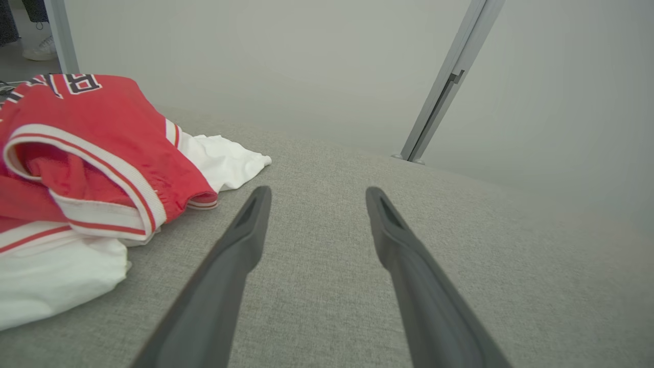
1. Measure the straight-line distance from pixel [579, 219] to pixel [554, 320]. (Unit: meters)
The distance of pixel [579, 219] from pixel [554, 320] is about 0.291 m.
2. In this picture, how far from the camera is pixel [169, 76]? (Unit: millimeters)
In camera coordinates, pixel [169, 76] has a depth of 688 mm.
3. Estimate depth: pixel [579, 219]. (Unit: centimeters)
Pixel [579, 219] lies at roughly 40.8 cm from the camera.
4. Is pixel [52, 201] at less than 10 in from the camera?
yes
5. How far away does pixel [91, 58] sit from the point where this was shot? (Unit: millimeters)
The range from the camera to pixel [91, 58] is 678 mm.
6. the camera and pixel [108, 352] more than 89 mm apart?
yes
